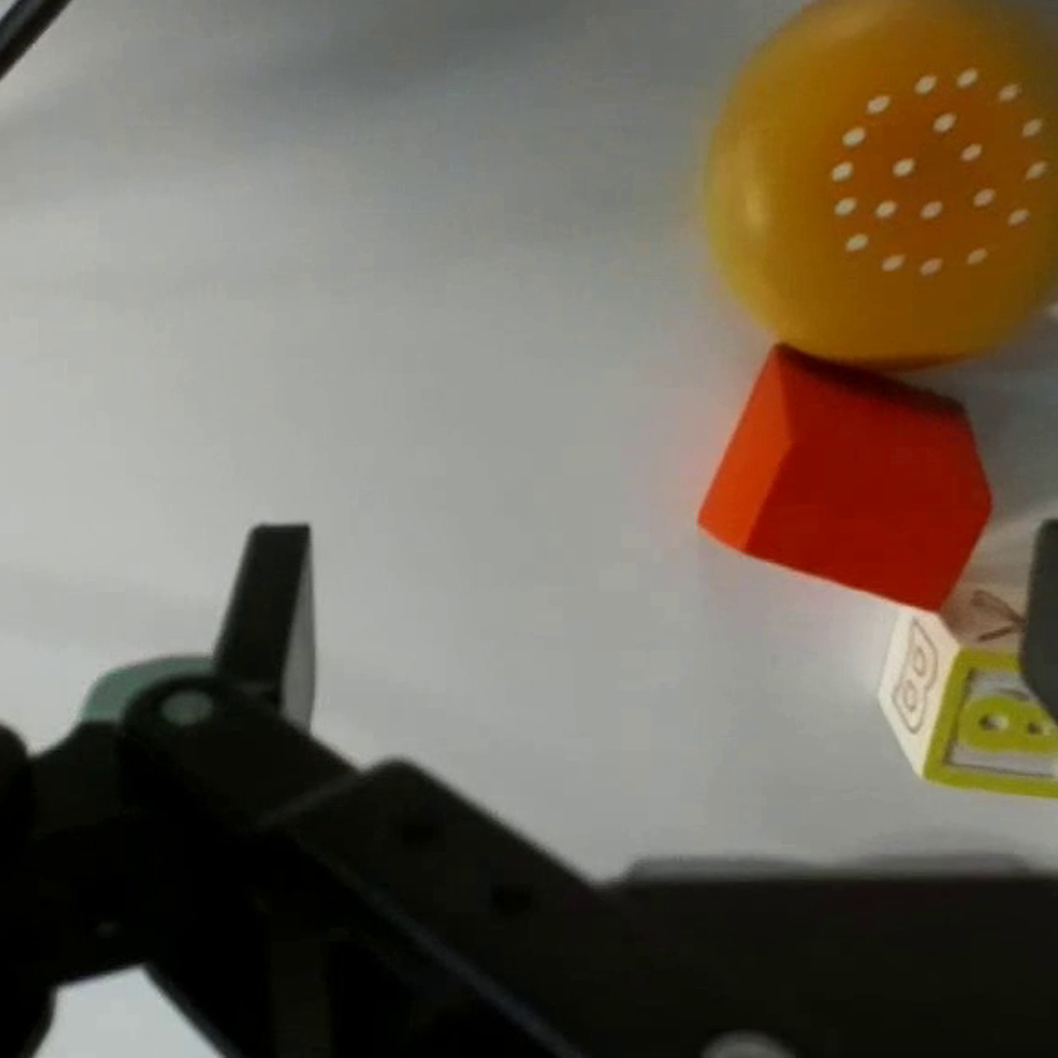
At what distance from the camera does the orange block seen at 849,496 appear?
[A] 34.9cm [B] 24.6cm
B
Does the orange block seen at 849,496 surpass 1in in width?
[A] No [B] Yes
B
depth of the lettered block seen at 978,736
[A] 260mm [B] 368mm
A
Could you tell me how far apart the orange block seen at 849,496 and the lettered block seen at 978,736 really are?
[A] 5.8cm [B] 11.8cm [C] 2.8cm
A
